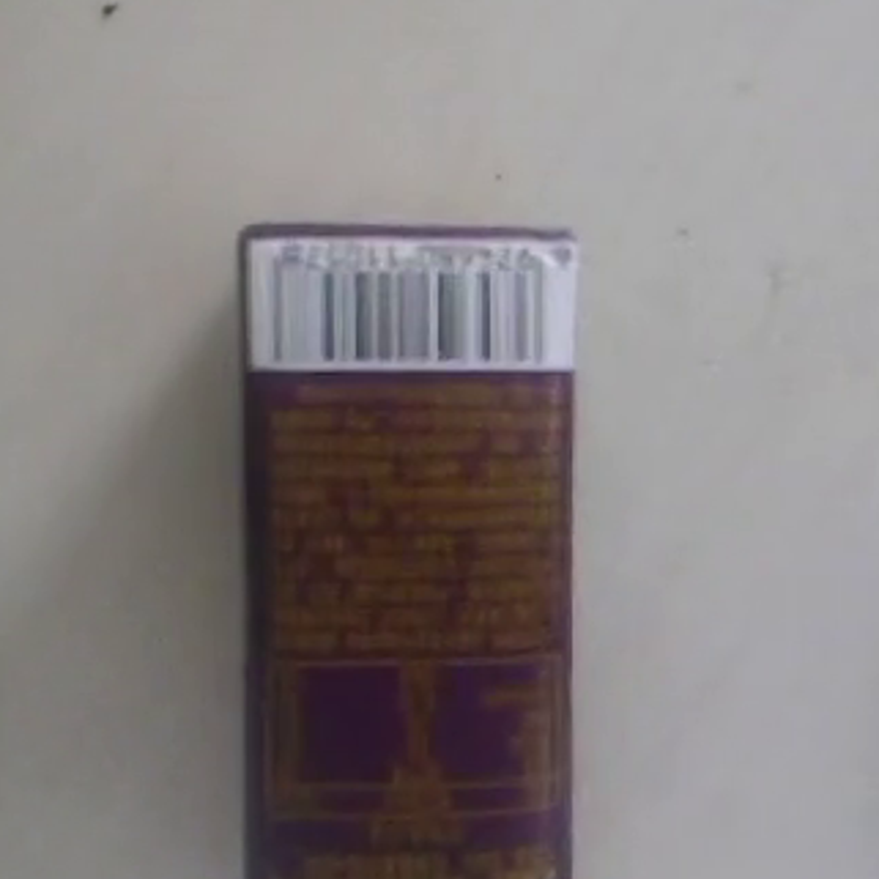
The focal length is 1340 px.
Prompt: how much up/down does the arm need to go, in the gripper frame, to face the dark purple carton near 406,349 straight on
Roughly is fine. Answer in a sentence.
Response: You need 32 mm up.

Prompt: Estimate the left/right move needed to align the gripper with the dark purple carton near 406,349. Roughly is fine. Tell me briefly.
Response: Close to 5 mm left.

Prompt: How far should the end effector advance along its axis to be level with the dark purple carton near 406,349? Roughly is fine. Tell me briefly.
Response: About 14 mm.

